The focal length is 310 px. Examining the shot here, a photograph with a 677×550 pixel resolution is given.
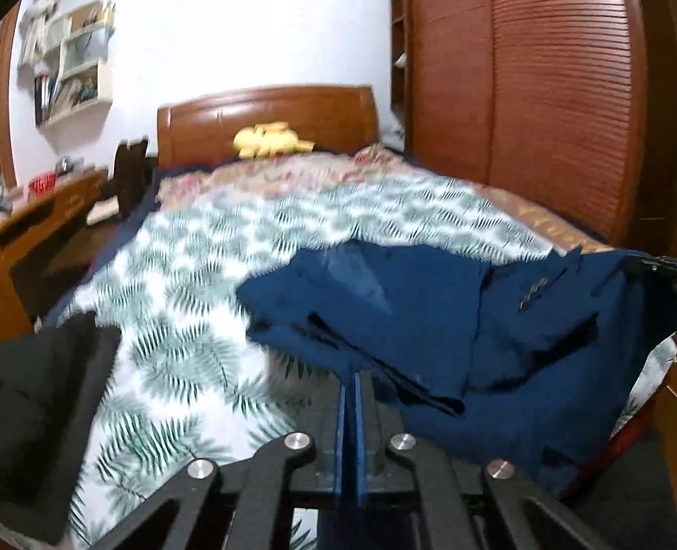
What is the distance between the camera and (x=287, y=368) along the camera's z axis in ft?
1.241

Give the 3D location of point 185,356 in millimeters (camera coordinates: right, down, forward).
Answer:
(-223, 115, 403)

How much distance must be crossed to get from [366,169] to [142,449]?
1.497 meters

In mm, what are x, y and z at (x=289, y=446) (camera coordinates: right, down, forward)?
(-13, 44, 71)

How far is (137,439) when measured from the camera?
0.260m

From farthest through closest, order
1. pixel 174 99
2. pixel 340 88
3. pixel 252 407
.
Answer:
pixel 340 88 > pixel 174 99 > pixel 252 407

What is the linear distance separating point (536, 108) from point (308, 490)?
4.116 ft

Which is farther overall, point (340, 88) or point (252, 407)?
point (340, 88)

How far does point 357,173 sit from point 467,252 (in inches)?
35.66

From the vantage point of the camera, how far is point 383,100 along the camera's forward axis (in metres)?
1.995

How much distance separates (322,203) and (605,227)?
3.103 ft

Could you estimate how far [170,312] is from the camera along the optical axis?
0.490 m

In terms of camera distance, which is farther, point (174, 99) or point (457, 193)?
point (174, 99)

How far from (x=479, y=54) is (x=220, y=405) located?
1523 millimetres

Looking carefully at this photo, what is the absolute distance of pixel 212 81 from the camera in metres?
1.605

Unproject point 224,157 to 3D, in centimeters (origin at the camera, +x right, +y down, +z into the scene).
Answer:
(-69.3, -72.2, 172.0)

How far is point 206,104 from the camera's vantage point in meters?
1.630

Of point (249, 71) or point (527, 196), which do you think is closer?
point (527, 196)

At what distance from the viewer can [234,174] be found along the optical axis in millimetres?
1495

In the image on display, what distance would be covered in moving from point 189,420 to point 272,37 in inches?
85.36

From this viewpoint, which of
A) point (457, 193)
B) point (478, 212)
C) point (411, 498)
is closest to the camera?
point (411, 498)

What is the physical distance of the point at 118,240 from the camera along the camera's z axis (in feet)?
2.811

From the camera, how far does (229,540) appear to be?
41mm
